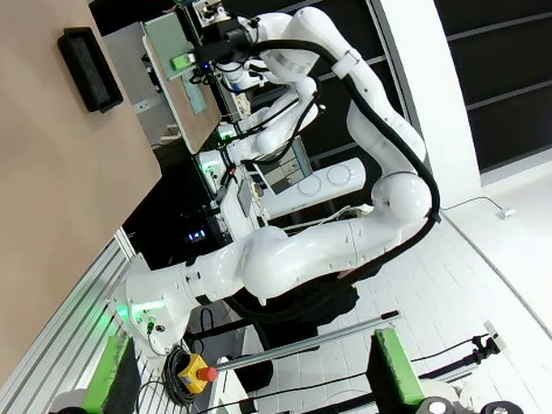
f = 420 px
(1) Need depth of the spot at pixel (x=173, y=380) from the camera.
1. 1.0 meters
2. 0.5 meters
Solution: 1
(2) What's the distance to the spot at pixel (x=367, y=227) from the camera position?
1. 0.4 meters
2. 0.6 meters
3. 0.8 meters
Solution: 3
(3) Estimate, in the real 3D scene, the distance from the spot at pixel (x=430, y=13) to the spot at pixel (x=497, y=114).
1. 0.8 meters
2. 1.6 meters
Solution: 2
(4) For the spot at pixel (x=159, y=72) and the spot at pixel (x=407, y=82), whose distance to the camera is larger?
1. the spot at pixel (x=159, y=72)
2. the spot at pixel (x=407, y=82)
Solution: 2
